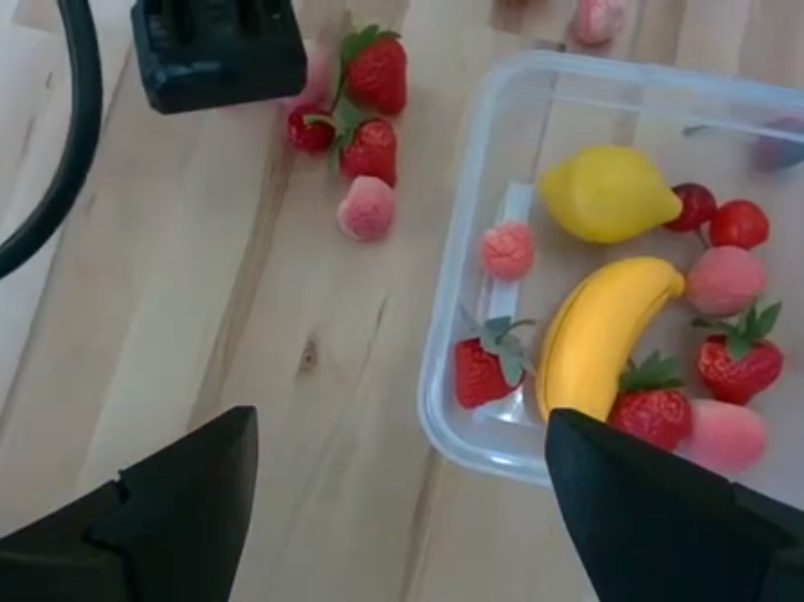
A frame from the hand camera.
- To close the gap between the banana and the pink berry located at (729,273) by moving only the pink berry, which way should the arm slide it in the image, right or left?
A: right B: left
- B
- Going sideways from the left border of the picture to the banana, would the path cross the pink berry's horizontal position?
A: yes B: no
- B
